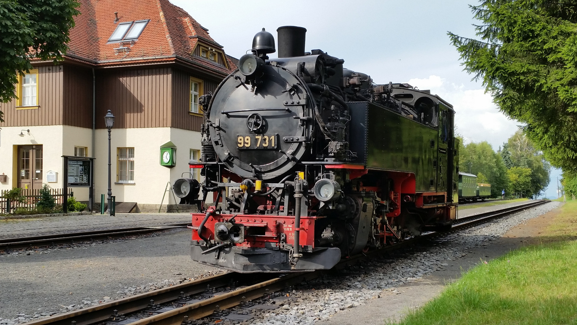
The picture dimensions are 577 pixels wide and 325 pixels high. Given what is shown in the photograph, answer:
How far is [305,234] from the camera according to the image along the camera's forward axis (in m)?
7.39

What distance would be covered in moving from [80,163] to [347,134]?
653 inches

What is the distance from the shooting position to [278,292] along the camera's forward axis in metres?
7.44

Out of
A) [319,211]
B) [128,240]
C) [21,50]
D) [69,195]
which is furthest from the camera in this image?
[69,195]

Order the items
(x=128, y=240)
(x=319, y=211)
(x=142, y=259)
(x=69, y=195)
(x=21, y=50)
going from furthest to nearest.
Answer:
(x=69, y=195), (x=21, y=50), (x=128, y=240), (x=142, y=259), (x=319, y=211)

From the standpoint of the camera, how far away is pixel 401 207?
11357mm

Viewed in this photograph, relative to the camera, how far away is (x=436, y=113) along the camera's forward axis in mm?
12318

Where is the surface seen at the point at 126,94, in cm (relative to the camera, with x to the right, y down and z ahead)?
(-723, -302, 2503)

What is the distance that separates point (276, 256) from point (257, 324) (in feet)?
5.90

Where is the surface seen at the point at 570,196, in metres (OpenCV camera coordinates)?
(36.58, 4.45, 75.42)

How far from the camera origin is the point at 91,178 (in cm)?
2281

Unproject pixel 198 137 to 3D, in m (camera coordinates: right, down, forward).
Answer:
(-4.18, -1.15, 26.20)

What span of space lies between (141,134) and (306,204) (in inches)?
726

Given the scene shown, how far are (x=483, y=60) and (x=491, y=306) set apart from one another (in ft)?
26.4

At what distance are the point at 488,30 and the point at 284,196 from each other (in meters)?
8.42

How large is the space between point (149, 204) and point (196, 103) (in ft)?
16.8

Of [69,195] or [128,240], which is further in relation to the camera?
[69,195]

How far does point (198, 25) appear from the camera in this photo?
28863 mm

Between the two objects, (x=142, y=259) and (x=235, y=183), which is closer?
(x=235, y=183)

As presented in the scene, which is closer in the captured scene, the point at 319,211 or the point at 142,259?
the point at 319,211

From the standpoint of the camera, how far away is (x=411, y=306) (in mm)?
6791

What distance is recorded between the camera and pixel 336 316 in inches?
246

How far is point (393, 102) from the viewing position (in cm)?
1058
